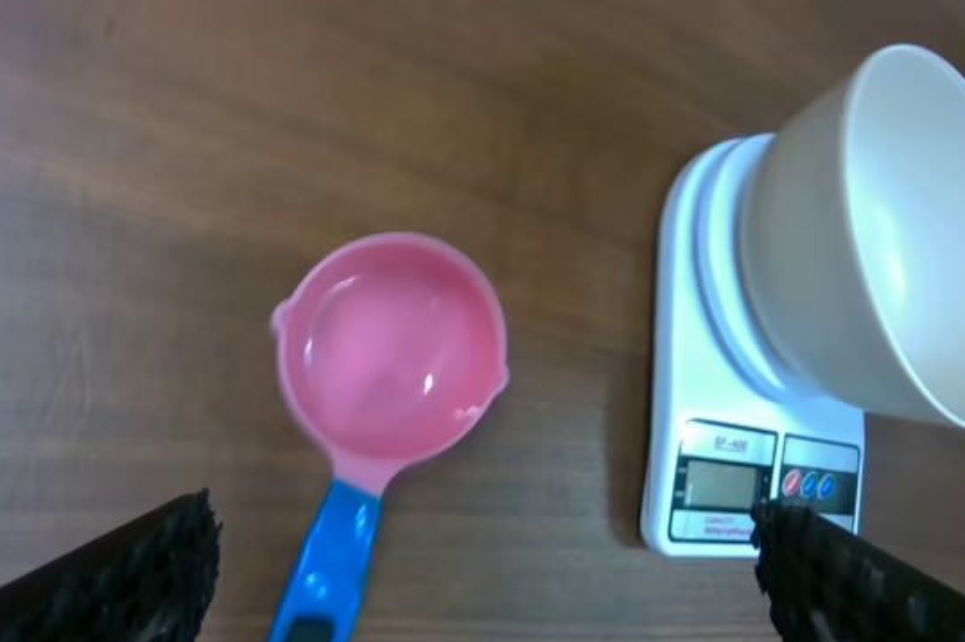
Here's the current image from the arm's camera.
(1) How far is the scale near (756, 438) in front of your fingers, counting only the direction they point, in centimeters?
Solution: That'd be 15.9 cm.
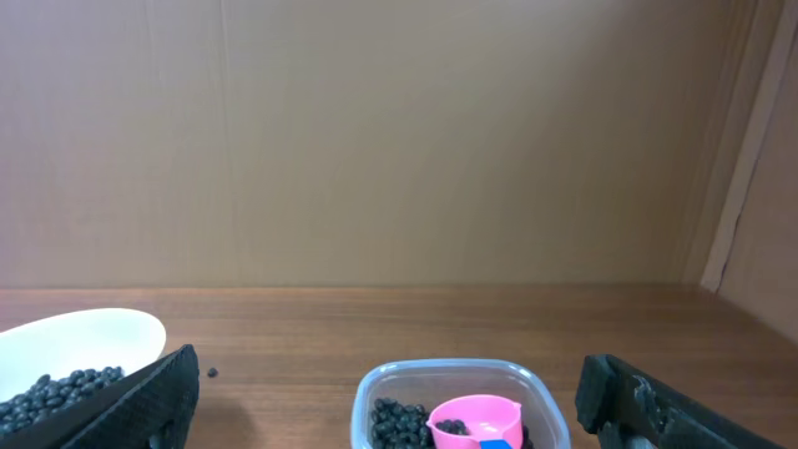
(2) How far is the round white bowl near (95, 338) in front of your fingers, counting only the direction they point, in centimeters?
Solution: That'd be 23.6 cm.
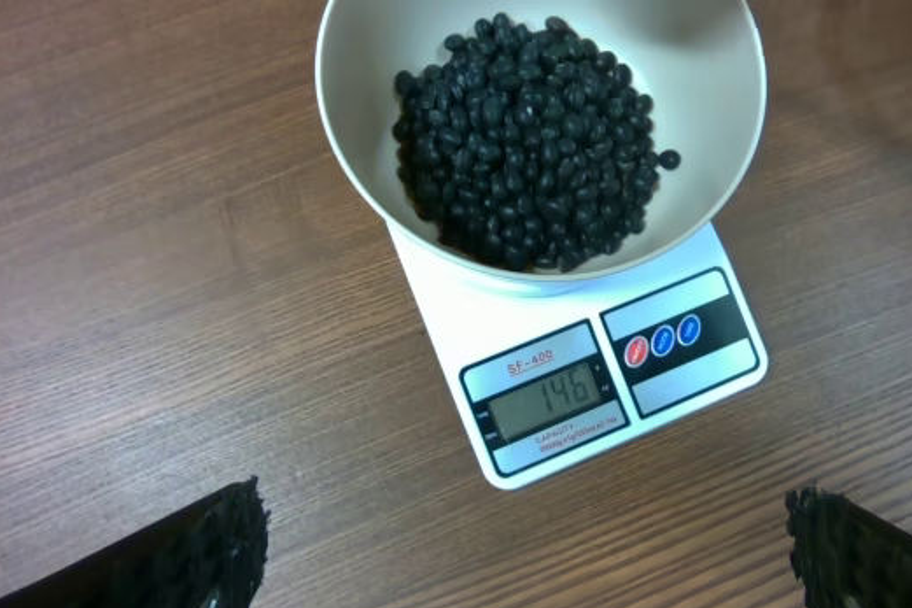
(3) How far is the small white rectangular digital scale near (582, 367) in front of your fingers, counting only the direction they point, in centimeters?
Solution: That'd be 16.5 cm.
